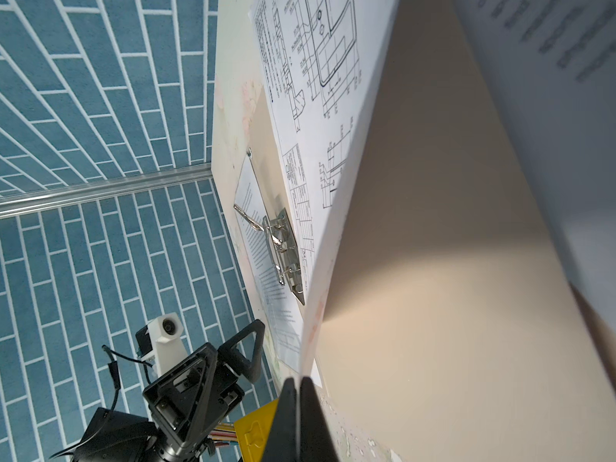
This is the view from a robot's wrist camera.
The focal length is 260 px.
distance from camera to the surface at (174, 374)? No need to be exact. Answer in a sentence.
The distance from the camera to the surface at (174, 374) is 243mm.
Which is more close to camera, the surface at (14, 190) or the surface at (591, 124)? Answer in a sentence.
From the camera's viewpoint, the closer of the surface at (14, 190) and the surface at (591, 124) is the surface at (591, 124).
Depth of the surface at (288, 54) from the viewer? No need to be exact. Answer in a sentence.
The distance between the camera and the surface at (288, 54) comes out to 193mm.
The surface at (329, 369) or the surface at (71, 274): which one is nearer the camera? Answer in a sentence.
Measured from the camera, the closer of the surface at (329, 369) and the surface at (71, 274) is the surface at (329, 369).
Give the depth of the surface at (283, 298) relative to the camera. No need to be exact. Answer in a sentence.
The scene depth at the surface at (283, 298) is 375mm.
